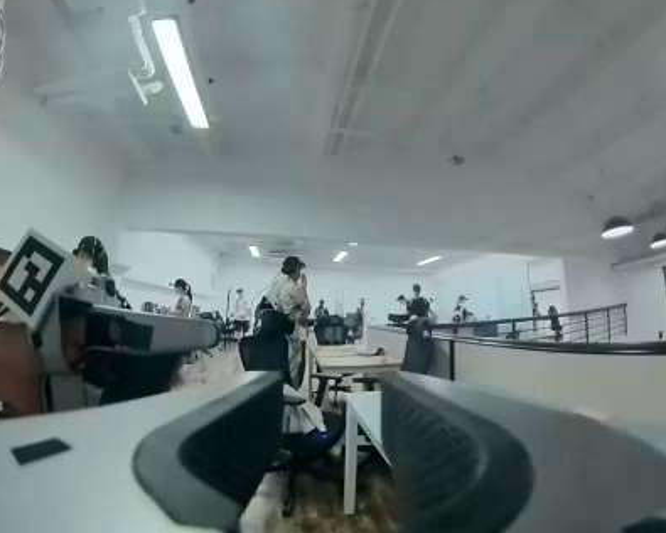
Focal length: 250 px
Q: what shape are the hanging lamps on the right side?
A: they're dome-shaped, like shallow upside-down bowls.
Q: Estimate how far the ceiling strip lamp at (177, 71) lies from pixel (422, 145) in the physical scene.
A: 3.24m.
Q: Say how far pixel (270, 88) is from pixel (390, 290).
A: 4.49m.
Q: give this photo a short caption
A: people in a bright open-plan workspace
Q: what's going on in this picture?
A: it's a wide view of a bright, white-walled open office with desks and office chairs, and several people standing or sitting around the room.
